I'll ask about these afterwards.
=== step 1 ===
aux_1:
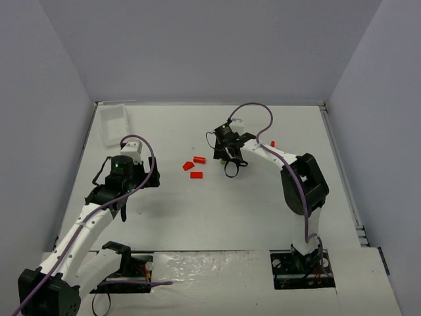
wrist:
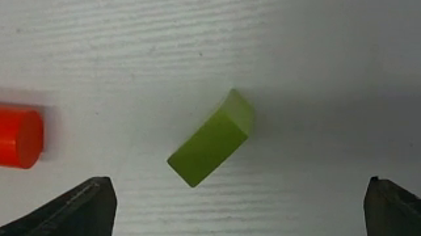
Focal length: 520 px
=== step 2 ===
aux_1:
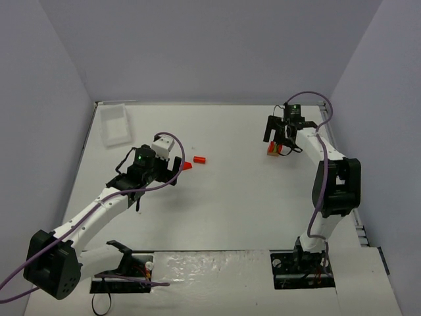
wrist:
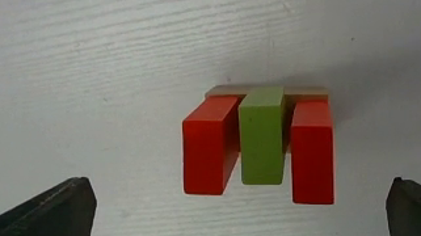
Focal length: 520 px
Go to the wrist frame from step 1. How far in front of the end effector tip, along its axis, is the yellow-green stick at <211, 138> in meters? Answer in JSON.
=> {"value_m": 0.02}
